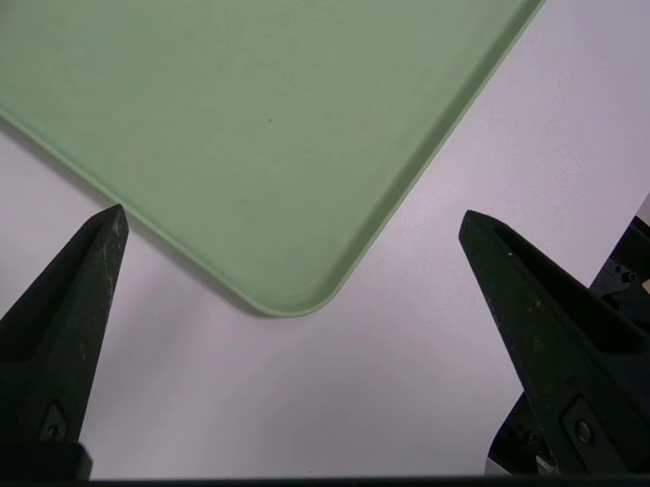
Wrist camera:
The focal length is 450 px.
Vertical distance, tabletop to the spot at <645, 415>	19 cm.
